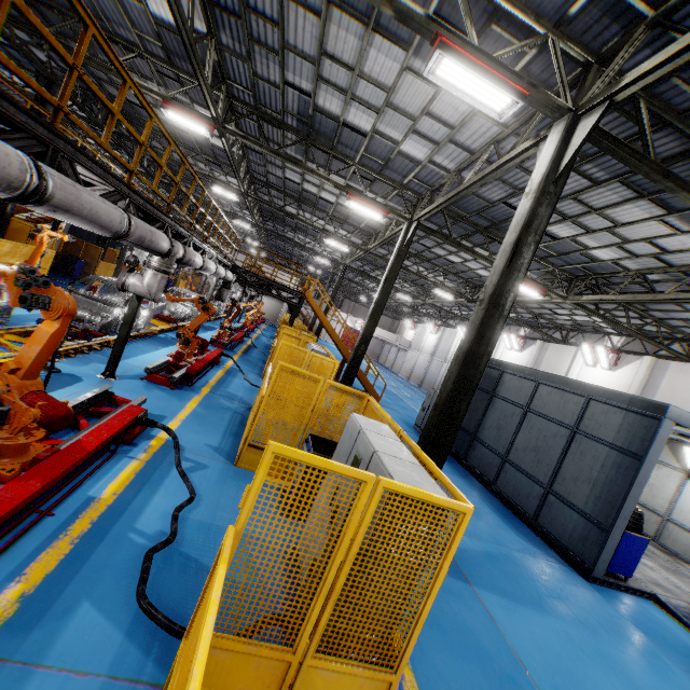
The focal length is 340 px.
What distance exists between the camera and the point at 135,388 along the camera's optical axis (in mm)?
8461

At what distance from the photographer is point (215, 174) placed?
21797 mm

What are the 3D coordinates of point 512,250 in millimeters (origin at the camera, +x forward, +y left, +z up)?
(5770, -2804, 1578)

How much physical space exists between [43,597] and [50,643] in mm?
471

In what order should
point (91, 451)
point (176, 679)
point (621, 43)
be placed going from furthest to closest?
1. point (621, 43)
2. point (91, 451)
3. point (176, 679)

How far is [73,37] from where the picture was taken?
12211 mm

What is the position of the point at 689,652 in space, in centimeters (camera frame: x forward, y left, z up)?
(680, -679, -607)

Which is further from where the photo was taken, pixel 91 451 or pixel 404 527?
pixel 91 451

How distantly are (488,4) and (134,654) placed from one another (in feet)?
31.2

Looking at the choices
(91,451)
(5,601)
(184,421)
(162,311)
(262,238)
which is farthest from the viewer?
(262,238)

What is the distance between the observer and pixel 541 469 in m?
10.4

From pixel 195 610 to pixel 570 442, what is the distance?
1044cm

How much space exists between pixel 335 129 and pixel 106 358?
32.5 feet

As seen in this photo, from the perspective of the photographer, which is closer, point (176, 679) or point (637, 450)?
point (176, 679)

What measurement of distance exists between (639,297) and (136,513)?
15146 millimetres

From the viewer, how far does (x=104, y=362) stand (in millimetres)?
9281

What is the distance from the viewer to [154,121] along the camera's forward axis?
6.10m

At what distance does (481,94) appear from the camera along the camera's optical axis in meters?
5.63

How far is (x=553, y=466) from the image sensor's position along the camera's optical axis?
1009 centimetres

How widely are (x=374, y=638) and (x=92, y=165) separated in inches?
267

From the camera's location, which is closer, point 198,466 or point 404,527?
point 404,527

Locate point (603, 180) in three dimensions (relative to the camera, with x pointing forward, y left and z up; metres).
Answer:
(8.62, -6.45, 4.11)

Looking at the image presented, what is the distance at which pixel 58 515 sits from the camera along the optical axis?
4066 millimetres
